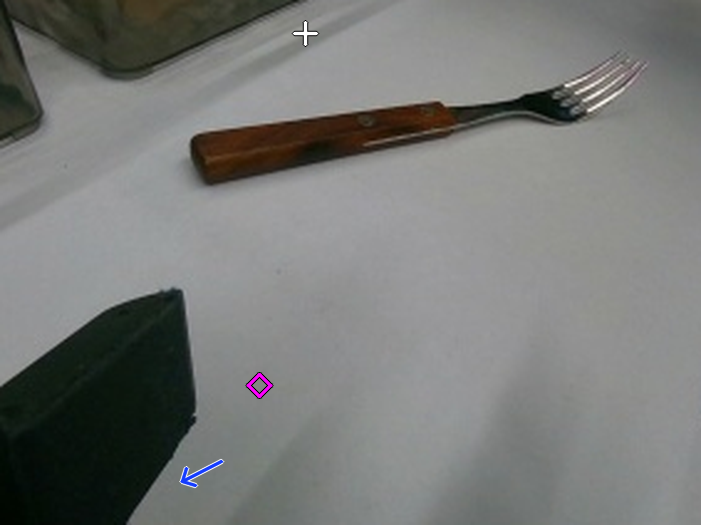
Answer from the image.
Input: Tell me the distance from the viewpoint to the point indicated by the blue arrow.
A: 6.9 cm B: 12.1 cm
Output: B
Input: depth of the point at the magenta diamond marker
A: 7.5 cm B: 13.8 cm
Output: B
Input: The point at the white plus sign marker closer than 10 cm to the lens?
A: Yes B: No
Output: B
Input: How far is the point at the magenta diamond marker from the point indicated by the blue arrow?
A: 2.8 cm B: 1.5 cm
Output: A
